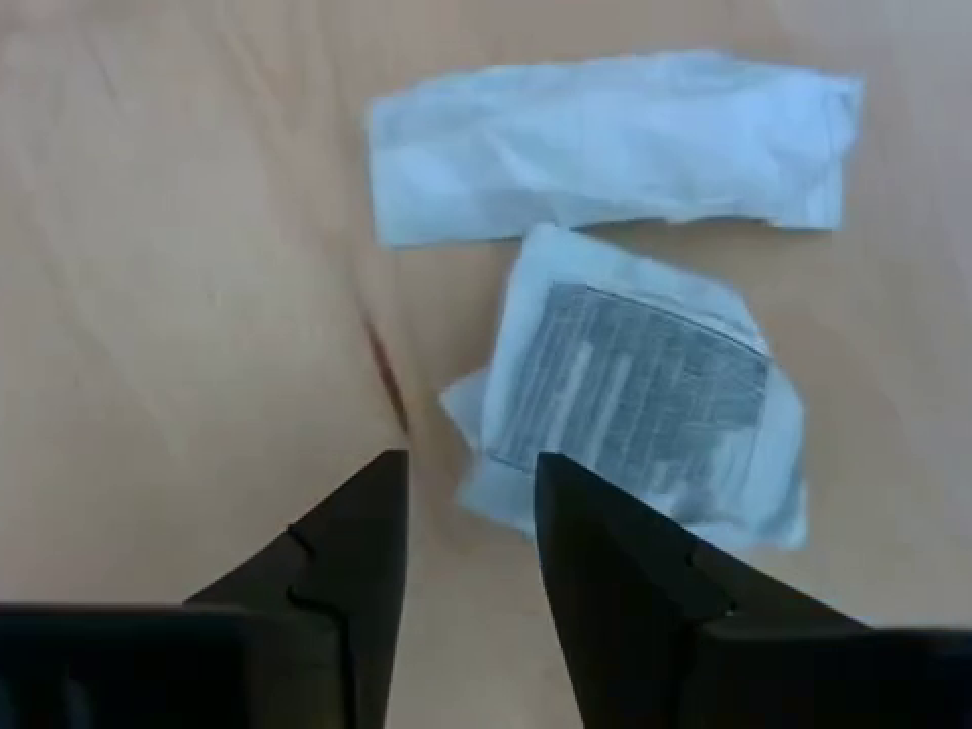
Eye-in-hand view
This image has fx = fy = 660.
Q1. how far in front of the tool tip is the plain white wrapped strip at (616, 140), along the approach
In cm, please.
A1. ~3.4 centimeters

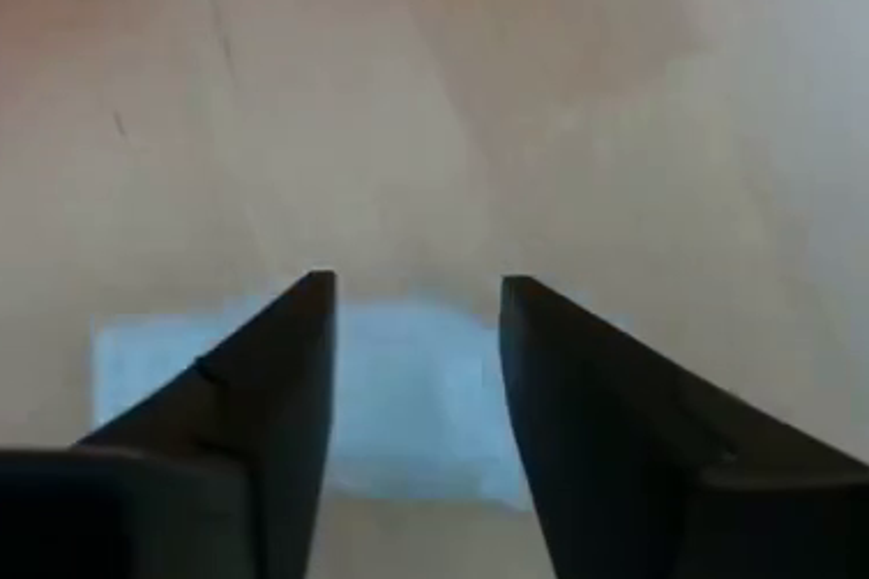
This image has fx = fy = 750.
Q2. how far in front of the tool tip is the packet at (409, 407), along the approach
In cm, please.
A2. ~1.2 centimeters

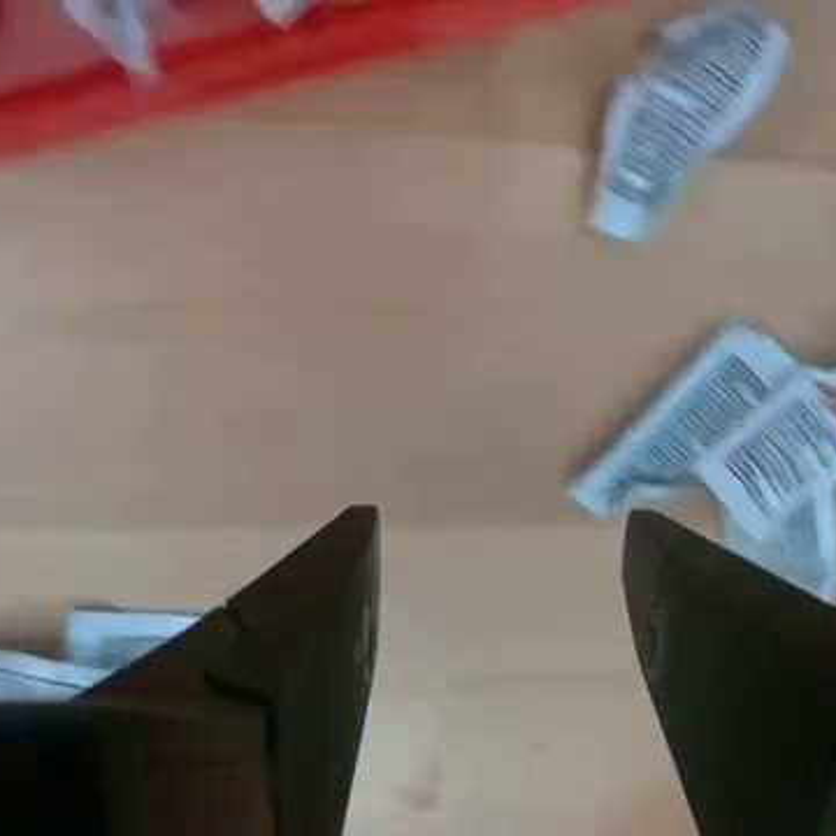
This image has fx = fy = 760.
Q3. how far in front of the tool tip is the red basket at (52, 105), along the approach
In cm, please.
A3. ~7.1 centimeters

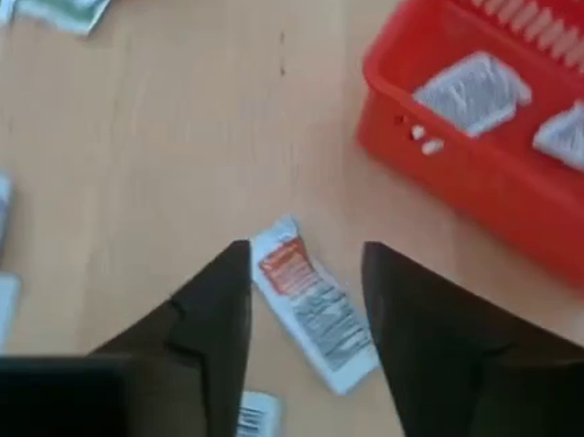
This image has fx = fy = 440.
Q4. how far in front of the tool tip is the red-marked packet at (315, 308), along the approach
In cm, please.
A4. ~4.6 centimeters

